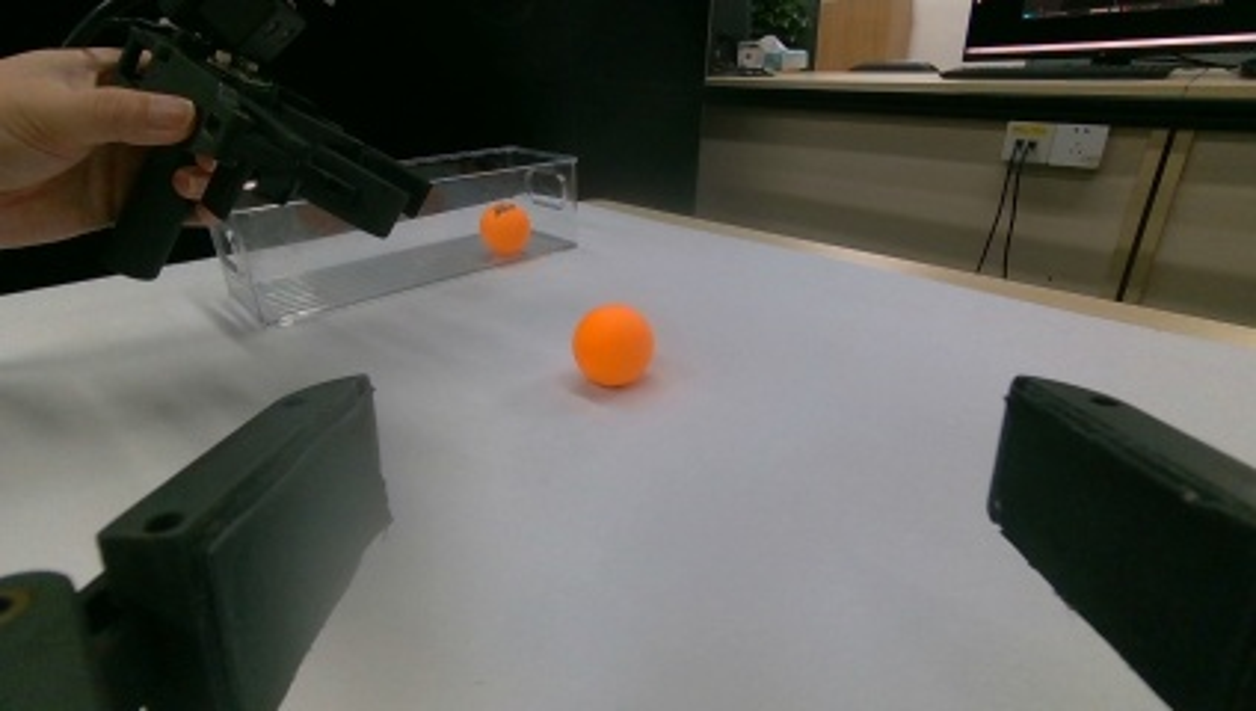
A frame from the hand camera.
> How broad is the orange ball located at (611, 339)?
about 3.7 cm
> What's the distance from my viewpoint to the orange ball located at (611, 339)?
about 29.6 cm
